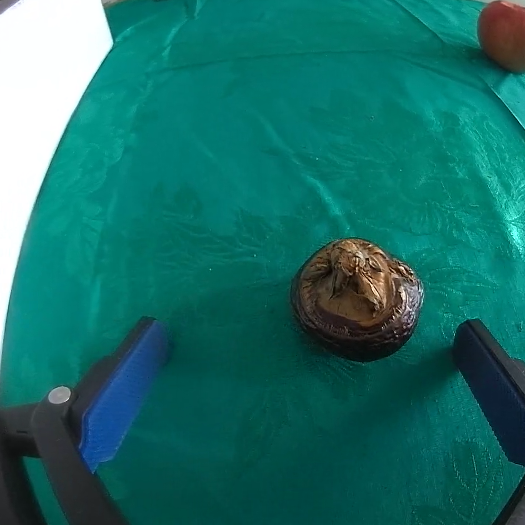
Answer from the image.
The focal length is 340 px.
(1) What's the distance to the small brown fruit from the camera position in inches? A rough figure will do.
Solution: 4 inches
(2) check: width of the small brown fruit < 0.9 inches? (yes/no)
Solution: no
